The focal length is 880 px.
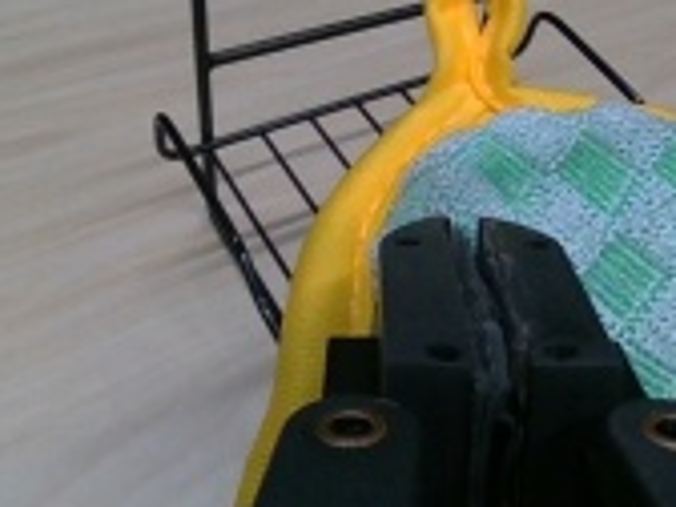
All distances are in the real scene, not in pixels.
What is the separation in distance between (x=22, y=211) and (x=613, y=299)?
0.23m

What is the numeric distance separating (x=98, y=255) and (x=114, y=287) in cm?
1.5

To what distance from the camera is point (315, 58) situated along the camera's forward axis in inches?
14.29

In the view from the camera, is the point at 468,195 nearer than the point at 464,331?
No

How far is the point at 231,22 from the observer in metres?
0.38

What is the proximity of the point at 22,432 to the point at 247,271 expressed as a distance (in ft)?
0.27

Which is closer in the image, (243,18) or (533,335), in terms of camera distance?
(533,335)

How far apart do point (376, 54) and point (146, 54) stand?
9.4 centimetres

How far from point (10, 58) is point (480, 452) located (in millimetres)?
317

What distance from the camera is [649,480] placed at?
6.5 centimetres

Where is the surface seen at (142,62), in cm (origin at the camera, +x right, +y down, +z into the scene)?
(-7.7, -7.6, 35.4)

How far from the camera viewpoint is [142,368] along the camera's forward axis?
26.6 cm

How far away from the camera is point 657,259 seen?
12.8cm

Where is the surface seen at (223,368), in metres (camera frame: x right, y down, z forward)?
(-0.034, 0.035, 0.268)

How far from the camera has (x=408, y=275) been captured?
94 mm

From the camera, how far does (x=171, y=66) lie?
0.35 meters

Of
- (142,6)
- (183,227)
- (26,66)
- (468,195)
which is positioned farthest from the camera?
(142,6)

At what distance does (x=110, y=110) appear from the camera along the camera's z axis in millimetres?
335

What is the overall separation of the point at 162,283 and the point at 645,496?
23.6 centimetres

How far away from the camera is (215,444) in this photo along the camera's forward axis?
0.826 ft

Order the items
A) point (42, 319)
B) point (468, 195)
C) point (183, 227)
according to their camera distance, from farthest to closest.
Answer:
1. point (183, 227)
2. point (42, 319)
3. point (468, 195)

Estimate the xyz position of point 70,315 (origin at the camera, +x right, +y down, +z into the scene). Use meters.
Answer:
(-0.082, 0.019, 0.276)

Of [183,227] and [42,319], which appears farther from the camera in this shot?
[183,227]
